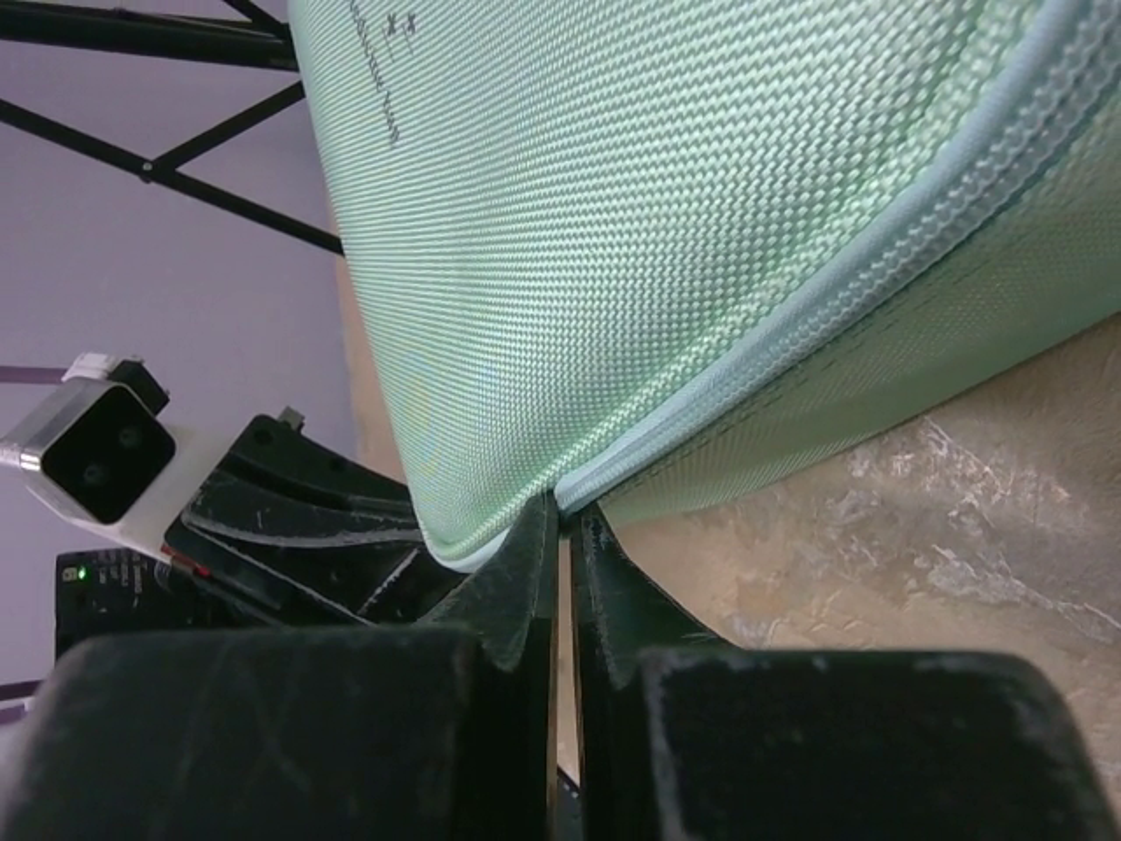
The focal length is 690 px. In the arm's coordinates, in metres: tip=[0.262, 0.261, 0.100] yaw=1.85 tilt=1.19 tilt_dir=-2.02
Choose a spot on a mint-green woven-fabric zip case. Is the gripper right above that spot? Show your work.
Mint-green woven-fabric zip case: at (675, 249)
Where the gripper would land: (836, 466)
Gap right in the picture: about 0.042 m (as if seen from straight overhead; perspective puts the point's pixel left of the landing spot)
Gap up in the picture: about 0.055 m
Picture right, in the arm's axes = (cos(yaw), sin(yaw)) = (cos(1.85), sin(1.85)) = (-0.276, 0.961)
Picture up, in the arm's axes = (-sin(yaw), cos(yaw)) = (-0.961, -0.276)
Move = gap right * picture right + gap up * picture up = 0.042 * (-0.276, 0.961) + 0.055 * (-0.961, -0.276) = (-0.064, 0.025) m
New position = tip + move = (0.262, 0.261) + (-0.064, 0.025) = (0.198, 0.286) m
Length of the move = sqrt((-0.064)^2 + 0.025^2) = 0.069 m
Lined up (within 0.02 m)? 0.069 >= 0.02, so no
